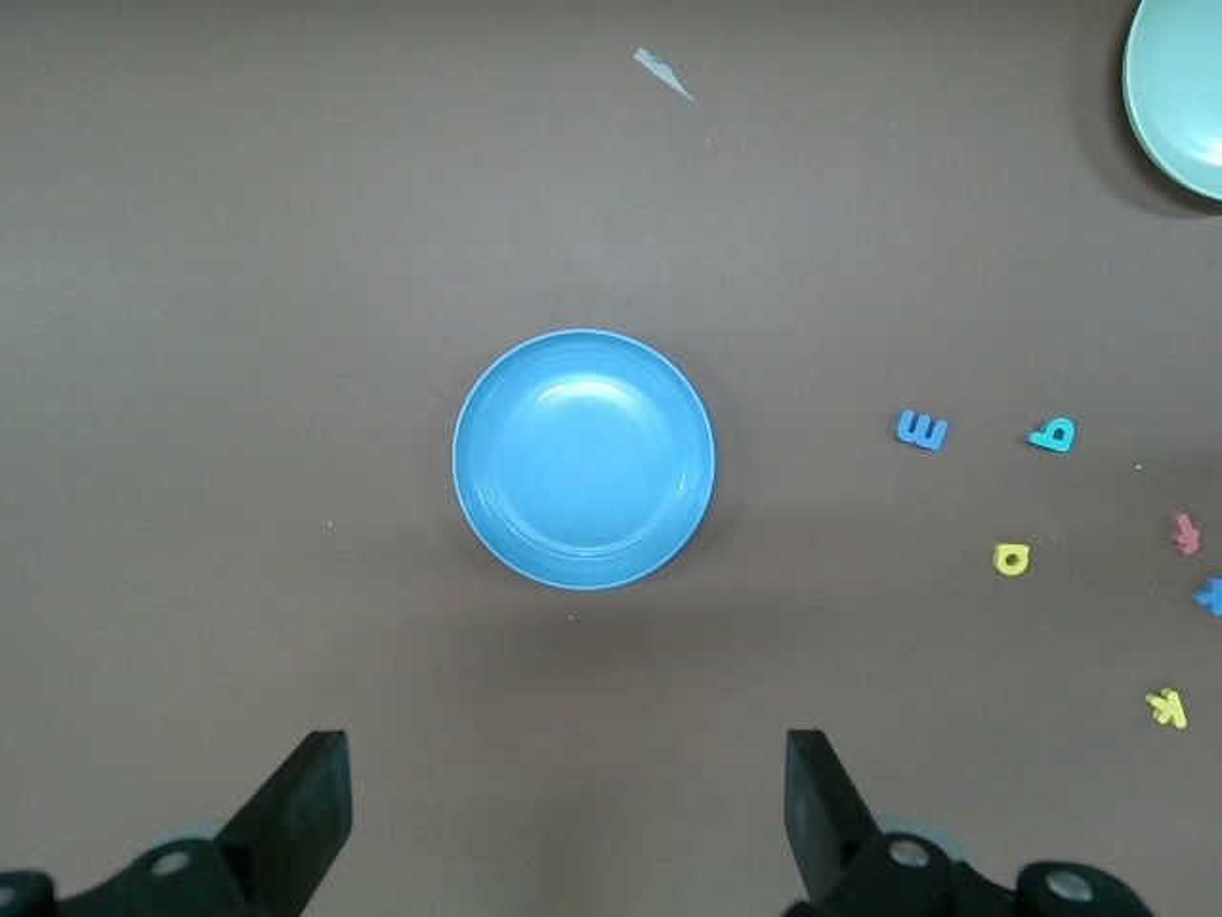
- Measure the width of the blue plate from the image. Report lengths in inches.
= 7.8
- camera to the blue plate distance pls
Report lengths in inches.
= 22.6
